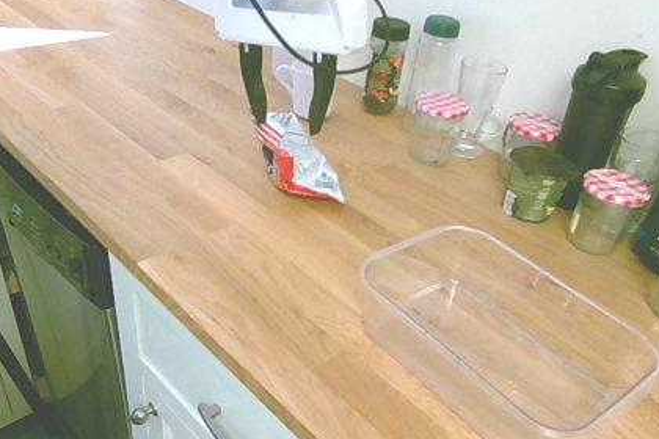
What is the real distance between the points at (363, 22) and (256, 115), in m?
0.18
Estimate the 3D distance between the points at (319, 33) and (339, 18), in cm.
3.3
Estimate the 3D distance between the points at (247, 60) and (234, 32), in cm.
3.5
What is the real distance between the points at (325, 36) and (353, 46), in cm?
3.2
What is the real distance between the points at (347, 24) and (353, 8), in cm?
1.8
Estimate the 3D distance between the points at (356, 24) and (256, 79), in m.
0.16
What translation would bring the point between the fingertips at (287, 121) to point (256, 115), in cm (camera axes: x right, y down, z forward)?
-4.0, -1.1, 1.2
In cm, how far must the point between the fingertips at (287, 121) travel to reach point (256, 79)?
6.3
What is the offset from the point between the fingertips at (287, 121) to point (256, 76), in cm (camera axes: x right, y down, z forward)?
-3.8, -5.3, -1.1
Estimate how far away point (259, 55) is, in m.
0.75
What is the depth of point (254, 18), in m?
0.71
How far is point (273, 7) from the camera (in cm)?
69.0
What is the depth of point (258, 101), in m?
0.77
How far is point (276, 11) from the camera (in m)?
0.69
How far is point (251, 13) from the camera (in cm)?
71.1
